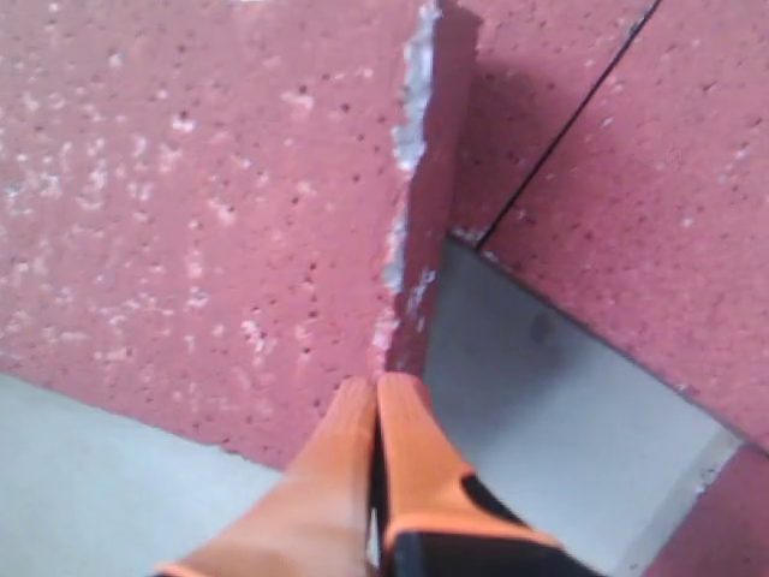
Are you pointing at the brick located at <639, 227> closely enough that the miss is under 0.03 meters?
No
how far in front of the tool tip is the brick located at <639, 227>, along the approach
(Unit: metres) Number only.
0.052
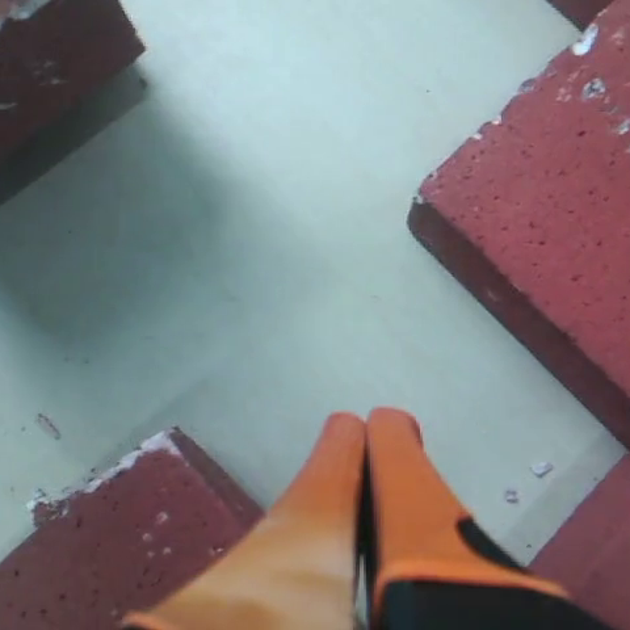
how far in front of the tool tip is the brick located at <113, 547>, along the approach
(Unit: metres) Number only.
0.060
